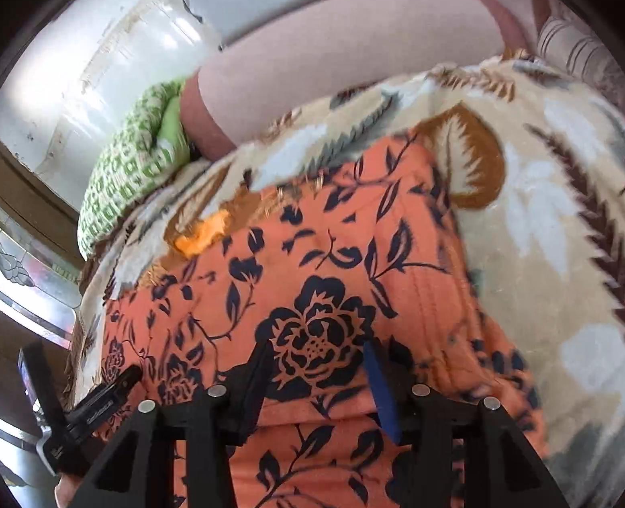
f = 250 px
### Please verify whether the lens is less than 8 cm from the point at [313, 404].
no

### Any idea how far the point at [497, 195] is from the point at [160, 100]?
71.3 cm

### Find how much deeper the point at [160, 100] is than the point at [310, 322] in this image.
32.8 cm

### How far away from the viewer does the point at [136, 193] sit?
40.7 cm

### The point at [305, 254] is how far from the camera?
15.5 cm

